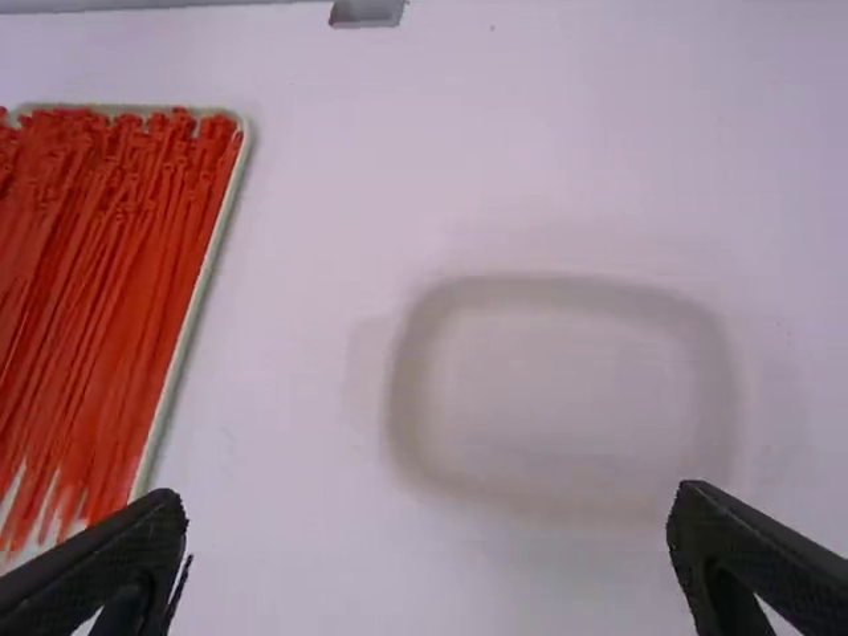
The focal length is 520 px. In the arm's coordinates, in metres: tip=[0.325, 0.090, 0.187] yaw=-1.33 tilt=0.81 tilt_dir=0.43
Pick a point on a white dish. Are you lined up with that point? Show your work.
White dish: pixel (557, 384)
Spot straight below the gripper: (506, 508)
Error right in the picture ≈ 0.035 m
Error up in the picture ≈ 0.070 m
Picture right, in the arm's axes = (cos(yaw), sin(yaw)) = (cos(-1.33), sin(-1.33)) = (0.238, -0.971)
Picture up, in the arm's axes = (-sin(yaw), cos(yaw)) = (0.971, 0.238)
Move = error right * picture right + error up * picture up = 0.035 * (0.238, -0.971) + 0.070 * (0.971, 0.238) = (0.076, -0.017) m
New position = tip + move = (0.325, 0.090) + (0.076, -0.017) = (0.401, 0.073) m
Length of the move = sqrt(0.076^2 + (-0.017)^2) = 0.078 m
Lined up (within 0.02 m)? 0.078 >= 0.02, so no
